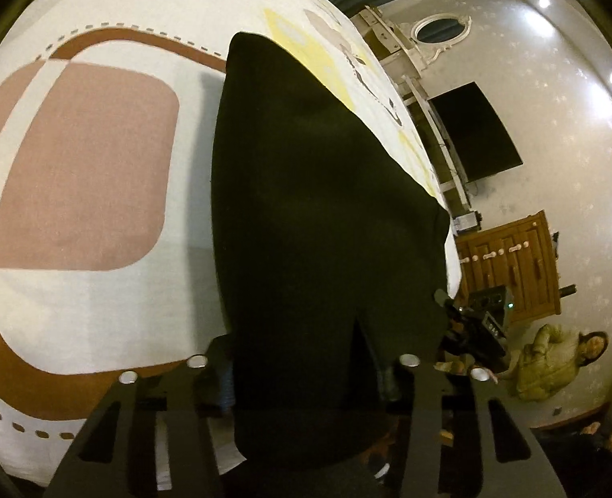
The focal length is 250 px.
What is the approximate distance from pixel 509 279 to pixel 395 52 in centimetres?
208.7

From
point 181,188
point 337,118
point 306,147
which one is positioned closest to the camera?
point 181,188

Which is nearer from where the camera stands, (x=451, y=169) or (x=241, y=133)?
(x=241, y=133)

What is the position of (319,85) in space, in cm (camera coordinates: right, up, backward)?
(1.0, 11.3, -14.4)

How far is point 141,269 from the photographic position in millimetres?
84

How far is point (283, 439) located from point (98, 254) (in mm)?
106

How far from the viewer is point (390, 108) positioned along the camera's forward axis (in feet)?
1.889

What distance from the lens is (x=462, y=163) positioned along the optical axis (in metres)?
1.477

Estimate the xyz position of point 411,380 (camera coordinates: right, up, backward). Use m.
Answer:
(0.034, -0.042, -0.066)

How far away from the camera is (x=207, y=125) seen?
12.5cm

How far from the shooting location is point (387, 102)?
573 millimetres

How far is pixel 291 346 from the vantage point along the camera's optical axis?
3.81 inches

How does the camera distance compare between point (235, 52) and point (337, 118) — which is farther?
point (337, 118)

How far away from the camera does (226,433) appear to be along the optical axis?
0.086m

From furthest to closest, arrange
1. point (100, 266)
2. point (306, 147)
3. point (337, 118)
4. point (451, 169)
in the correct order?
point (451, 169) → point (337, 118) → point (306, 147) → point (100, 266)

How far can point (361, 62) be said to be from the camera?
0.545 meters

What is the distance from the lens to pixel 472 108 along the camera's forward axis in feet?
4.573

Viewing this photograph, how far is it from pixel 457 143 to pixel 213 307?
6.657 feet

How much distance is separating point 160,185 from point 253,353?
85 mm

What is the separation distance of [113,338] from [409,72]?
2651mm

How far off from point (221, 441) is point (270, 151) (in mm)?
141

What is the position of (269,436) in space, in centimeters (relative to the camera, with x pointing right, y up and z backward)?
(-1.5, -7.8, -8.0)
